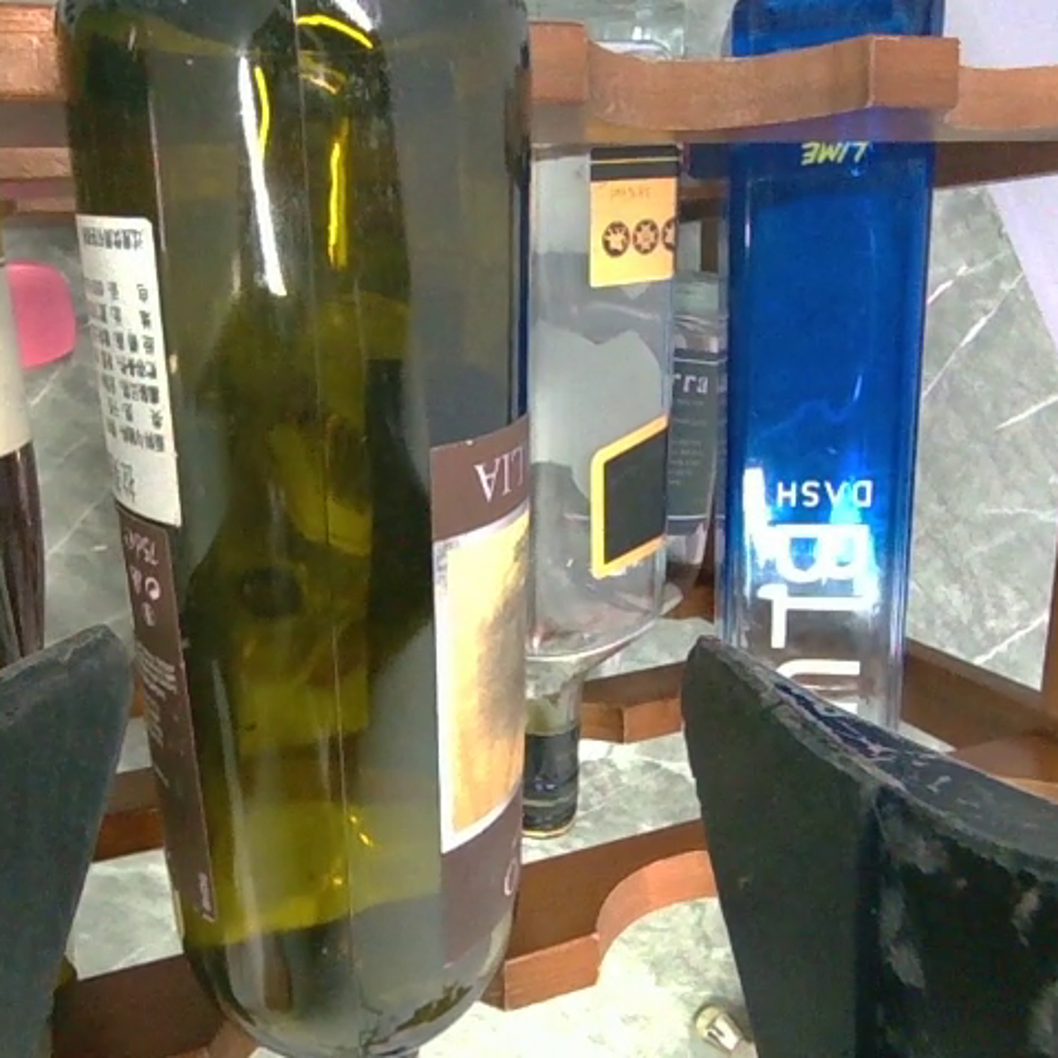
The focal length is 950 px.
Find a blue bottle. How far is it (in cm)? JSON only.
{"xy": [829, 199], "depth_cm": 29.0}
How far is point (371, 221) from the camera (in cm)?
13.2
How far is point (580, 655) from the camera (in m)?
0.310
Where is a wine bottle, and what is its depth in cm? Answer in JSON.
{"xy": [296, 131], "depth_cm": 12.6}
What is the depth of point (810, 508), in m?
0.313
